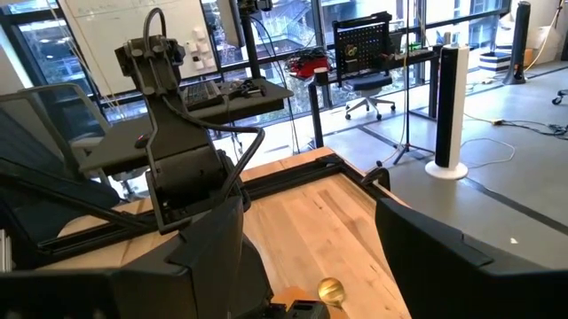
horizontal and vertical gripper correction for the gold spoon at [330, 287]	2 in right, then 11 in down
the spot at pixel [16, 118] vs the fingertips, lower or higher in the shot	higher
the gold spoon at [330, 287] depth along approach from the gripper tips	9 in
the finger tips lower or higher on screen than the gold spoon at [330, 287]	higher
